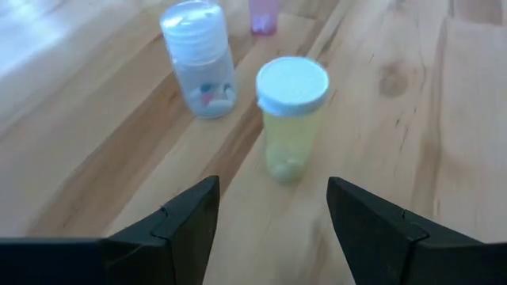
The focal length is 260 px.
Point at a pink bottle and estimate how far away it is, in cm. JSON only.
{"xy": [268, 28], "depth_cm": 21.0}
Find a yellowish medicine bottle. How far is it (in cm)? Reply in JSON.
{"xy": [293, 78], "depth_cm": 9.2}
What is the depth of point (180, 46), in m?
0.124
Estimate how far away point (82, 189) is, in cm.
14.3
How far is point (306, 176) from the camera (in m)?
0.139
